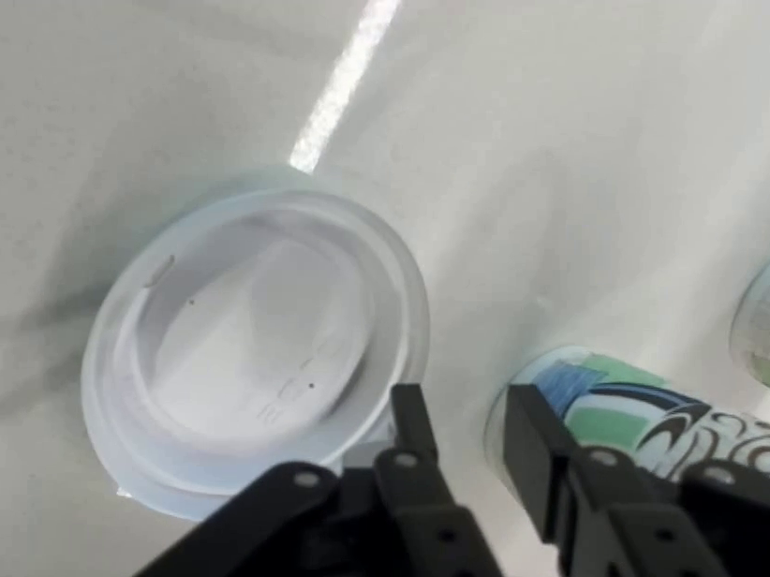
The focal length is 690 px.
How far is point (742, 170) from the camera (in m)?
0.25
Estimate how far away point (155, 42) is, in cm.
14.9
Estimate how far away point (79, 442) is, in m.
0.18
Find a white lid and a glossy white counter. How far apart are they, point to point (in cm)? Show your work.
White lid: pixel (258, 338), depth ≈ 19.2 cm
Glossy white counter: pixel (567, 111), depth ≈ 20.4 cm
Offset in the image plane ≈ 11.3 cm
Depth offset = 20.4 − 19.2 = 1.2 cm
Straight-line distance = √(offset in the image plane² + depth offset²) = √(11.3² + 1.2²) = 11.4 cm
